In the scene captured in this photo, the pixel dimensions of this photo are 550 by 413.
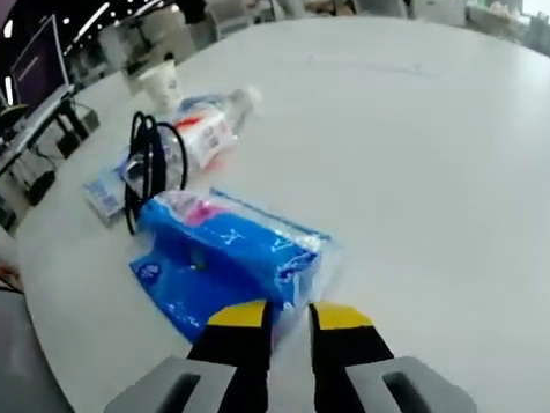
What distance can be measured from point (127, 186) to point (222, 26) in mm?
2913

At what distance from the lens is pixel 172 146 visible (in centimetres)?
20.2

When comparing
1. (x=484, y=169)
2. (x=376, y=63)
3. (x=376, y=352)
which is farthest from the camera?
(x=376, y=63)

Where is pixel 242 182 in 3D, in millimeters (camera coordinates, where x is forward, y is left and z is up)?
(216, 29, 21)

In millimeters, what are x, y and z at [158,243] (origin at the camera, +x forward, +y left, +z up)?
(162, 84, -27)

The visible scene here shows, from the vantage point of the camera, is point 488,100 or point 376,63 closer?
point 488,100

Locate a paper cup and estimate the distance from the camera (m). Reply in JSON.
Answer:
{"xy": [161, 82], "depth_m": 0.343}

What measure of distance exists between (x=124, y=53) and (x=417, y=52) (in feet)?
18.412

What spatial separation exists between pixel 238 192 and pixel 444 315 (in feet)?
0.589

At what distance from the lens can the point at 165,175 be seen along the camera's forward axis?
7.23 inches

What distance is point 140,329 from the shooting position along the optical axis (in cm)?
14.5

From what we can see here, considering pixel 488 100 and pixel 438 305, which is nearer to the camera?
pixel 438 305

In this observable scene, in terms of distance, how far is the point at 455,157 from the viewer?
0.172 meters

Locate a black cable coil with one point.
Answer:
(150, 166)

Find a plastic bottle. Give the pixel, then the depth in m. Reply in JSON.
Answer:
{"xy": [208, 131], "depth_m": 0.217}

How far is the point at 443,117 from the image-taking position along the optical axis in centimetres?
20.9

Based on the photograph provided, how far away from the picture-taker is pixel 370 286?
13.1 cm

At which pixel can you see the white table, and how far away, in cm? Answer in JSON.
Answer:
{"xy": [433, 154], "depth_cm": 18.1}

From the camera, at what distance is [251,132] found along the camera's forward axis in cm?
26.5

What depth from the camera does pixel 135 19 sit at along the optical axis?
334.4cm

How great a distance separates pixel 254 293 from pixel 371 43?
532 mm
